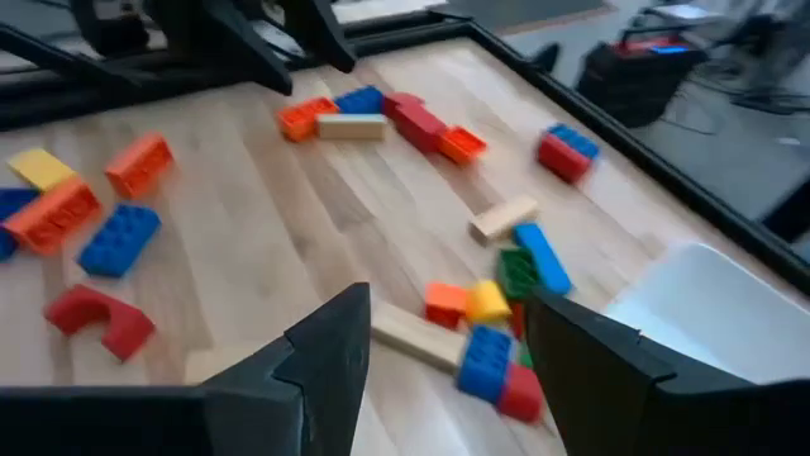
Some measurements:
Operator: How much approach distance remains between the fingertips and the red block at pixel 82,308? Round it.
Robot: about 17 centimeters
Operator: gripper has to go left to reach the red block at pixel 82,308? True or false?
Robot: true
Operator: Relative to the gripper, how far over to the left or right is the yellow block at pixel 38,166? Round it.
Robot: 35 centimeters to the left
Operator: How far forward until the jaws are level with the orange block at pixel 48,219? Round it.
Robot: about 23 centimeters
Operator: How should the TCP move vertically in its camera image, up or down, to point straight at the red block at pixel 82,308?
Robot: down
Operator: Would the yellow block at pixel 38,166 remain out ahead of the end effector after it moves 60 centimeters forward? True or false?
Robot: false
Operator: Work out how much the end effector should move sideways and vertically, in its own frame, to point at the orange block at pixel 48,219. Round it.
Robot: 32 centimeters to the left, then 6 centimeters down
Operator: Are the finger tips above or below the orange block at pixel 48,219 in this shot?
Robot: below
